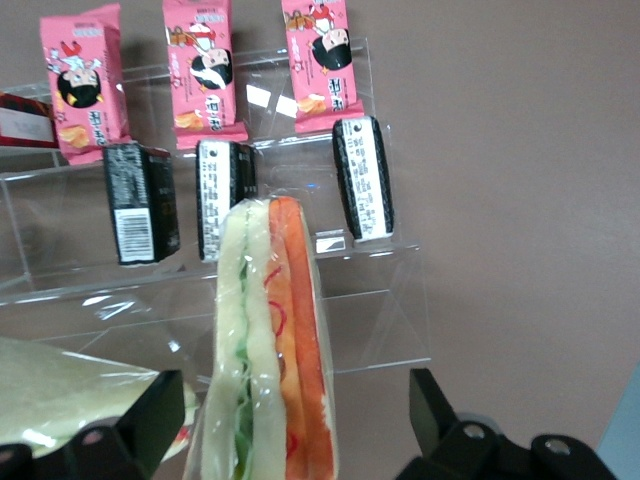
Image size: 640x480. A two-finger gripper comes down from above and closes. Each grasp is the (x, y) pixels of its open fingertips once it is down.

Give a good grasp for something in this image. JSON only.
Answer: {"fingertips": [[322, 191], [399, 180]]}

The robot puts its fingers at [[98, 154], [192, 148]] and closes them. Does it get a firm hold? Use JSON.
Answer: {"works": true}

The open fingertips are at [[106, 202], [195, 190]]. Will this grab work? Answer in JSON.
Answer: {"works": true}

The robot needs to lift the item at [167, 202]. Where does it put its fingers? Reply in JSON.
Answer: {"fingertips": [[142, 139], [161, 268]]}

